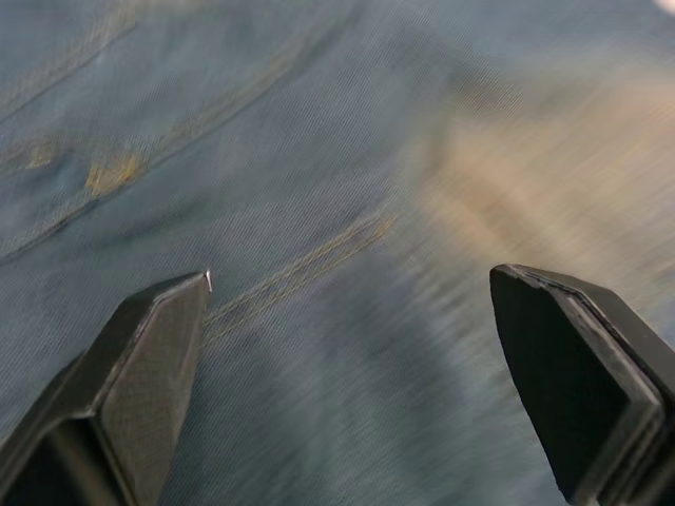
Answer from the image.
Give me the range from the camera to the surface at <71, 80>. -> ~191 millimetres
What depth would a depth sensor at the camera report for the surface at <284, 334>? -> ~133 millimetres
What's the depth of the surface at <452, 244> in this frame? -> ~149 millimetres
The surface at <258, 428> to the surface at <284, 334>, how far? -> ~29 millimetres
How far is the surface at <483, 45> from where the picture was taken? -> ~190 millimetres
